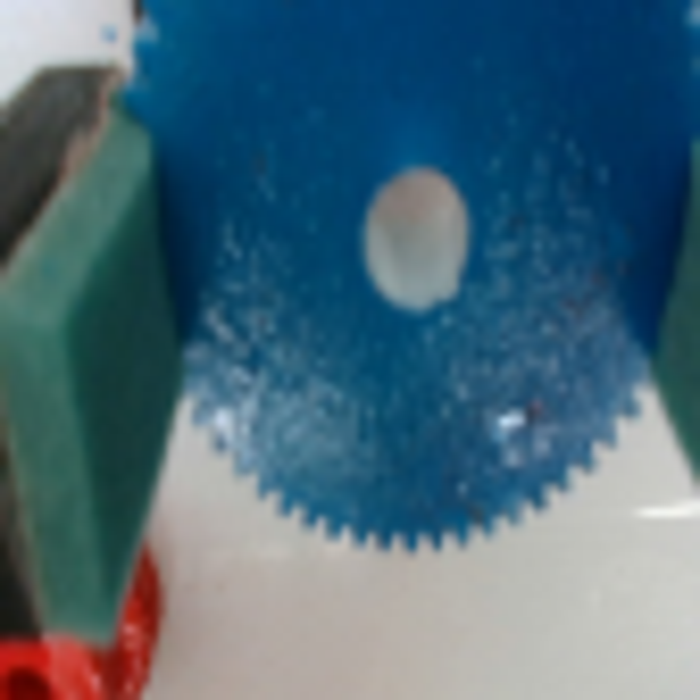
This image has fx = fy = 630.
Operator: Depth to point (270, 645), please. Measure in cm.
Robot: Looks like 31 cm.
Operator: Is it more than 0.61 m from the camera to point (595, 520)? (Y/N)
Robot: N
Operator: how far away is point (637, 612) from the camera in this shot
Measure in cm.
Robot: It's roughly 31 cm from the lens.
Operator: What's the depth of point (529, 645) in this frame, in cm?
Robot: Somewhere near 32 cm.
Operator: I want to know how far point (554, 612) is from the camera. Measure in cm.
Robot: Close to 31 cm.
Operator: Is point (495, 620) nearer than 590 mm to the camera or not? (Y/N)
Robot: Y
